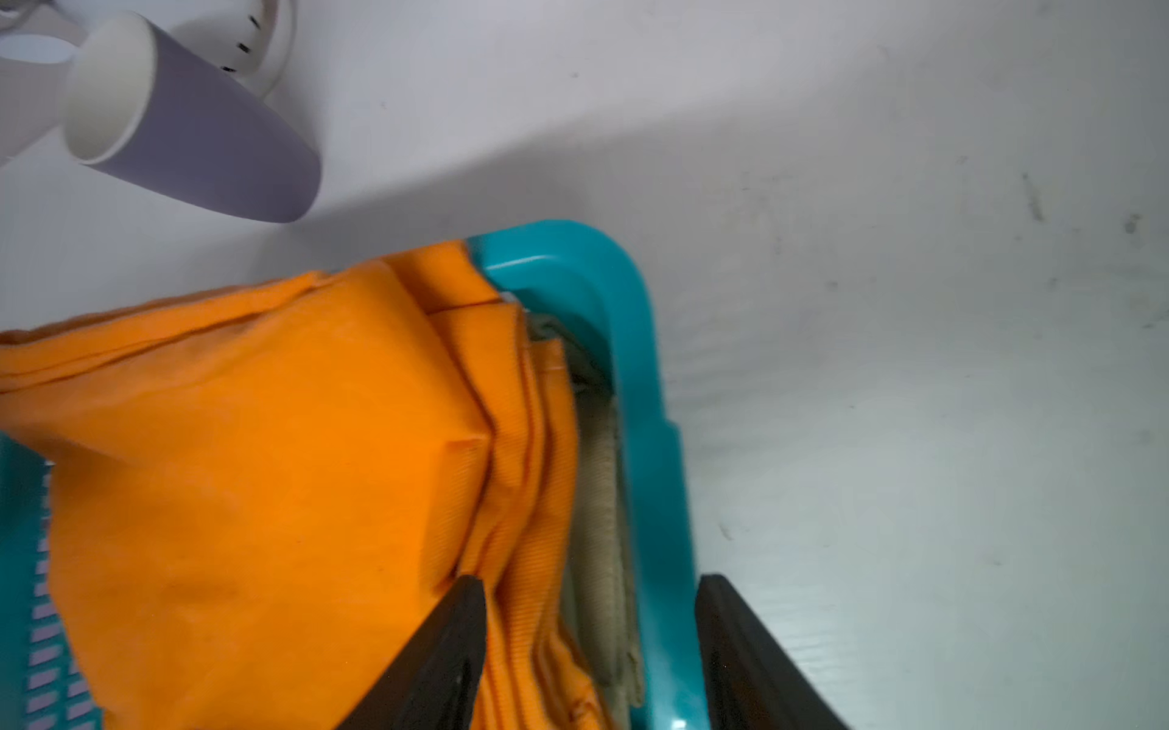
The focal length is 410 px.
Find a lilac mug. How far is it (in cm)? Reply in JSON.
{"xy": [164, 125], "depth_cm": 20.7}
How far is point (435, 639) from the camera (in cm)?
7.2
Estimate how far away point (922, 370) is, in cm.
18.3
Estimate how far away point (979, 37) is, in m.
0.191
